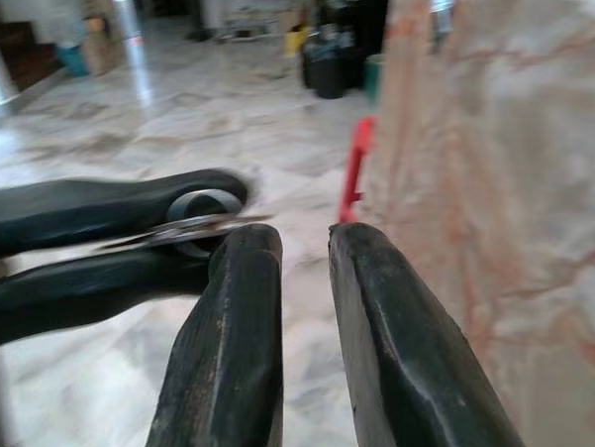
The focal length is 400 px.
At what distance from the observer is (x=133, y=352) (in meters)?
1.059

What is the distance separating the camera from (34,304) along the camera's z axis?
3.76 inches

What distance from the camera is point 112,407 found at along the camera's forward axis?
93.4 cm

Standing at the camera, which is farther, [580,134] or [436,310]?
[580,134]

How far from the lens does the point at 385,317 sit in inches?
2.45

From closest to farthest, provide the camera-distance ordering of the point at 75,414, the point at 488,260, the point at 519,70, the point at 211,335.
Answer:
1. the point at 211,335
2. the point at 519,70
3. the point at 488,260
4. the point at 75,414

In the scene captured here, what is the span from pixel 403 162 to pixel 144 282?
0.657 metres

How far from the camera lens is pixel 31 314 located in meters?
0.095

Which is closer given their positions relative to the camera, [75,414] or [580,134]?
[580,134]

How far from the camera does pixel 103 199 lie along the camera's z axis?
9.8 cm

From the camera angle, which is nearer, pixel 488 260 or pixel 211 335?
pixel 211 335

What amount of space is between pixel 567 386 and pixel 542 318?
0.064 metres

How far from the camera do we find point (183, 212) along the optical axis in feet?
0.330

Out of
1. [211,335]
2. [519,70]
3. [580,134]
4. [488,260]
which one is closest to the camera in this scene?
[211,335]

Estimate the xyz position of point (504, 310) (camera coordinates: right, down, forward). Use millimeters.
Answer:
(243, 101, 465)

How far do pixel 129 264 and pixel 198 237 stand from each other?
1.9cm

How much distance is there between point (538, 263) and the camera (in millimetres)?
407

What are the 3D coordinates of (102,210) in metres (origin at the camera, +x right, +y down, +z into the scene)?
(-0.047, -0.003, 0.096)

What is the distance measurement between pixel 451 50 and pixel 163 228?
1.793 feet

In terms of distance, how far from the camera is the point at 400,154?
71.6cm

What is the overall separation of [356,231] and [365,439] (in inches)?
1.56

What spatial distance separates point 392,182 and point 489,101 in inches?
12.14

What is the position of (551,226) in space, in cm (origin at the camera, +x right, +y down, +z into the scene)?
(24.9, 0.3, 38.6)
